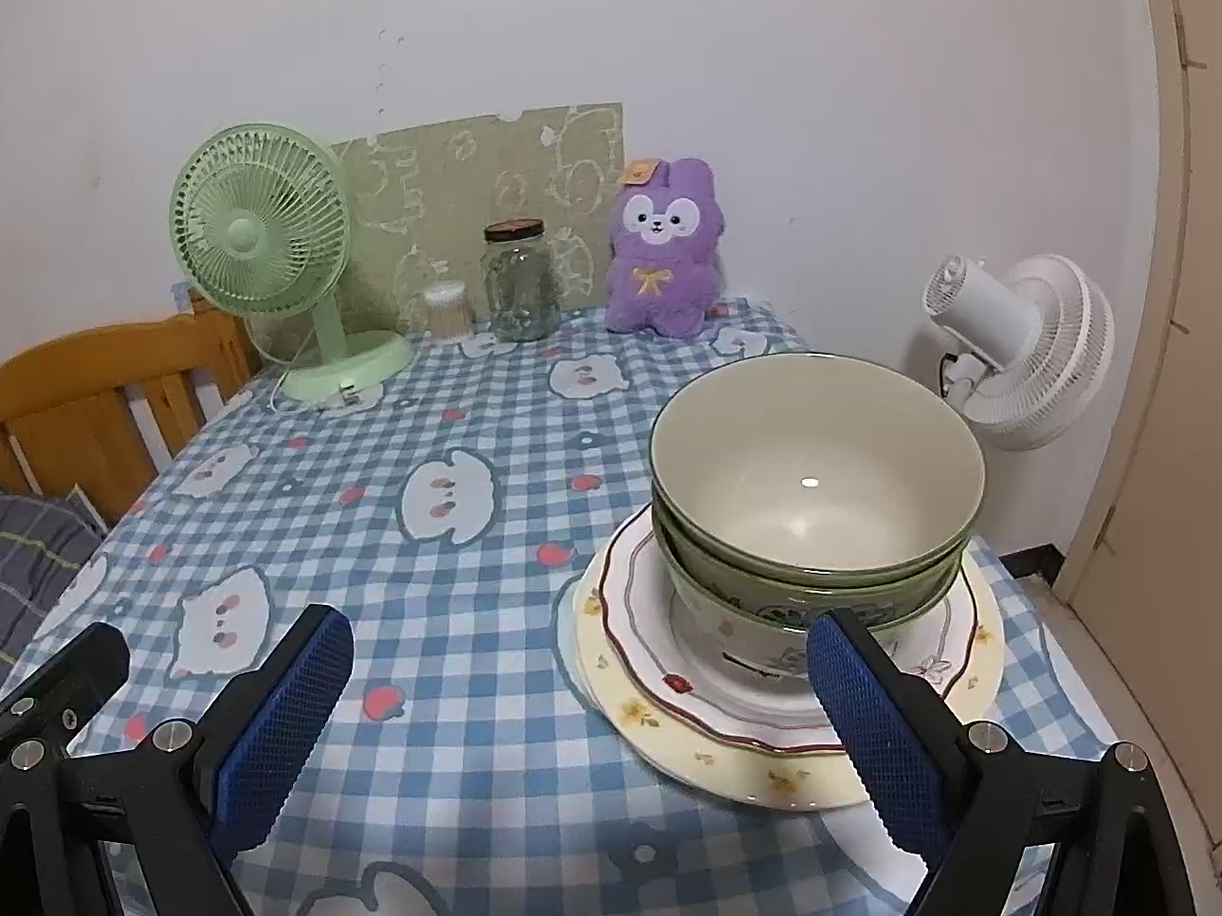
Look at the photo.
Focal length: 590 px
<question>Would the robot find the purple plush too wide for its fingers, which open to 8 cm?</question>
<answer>yes</answer>
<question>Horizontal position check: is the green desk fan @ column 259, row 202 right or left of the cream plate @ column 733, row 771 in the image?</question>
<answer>left</answer>
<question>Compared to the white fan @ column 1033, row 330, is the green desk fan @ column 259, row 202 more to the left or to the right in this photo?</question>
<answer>left</answer>
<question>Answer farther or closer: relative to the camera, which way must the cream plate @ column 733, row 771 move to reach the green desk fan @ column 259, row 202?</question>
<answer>farther</answer>
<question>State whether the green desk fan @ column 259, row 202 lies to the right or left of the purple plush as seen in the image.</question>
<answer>left</answer>
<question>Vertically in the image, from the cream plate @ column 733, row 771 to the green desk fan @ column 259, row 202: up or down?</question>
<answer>up</answer>
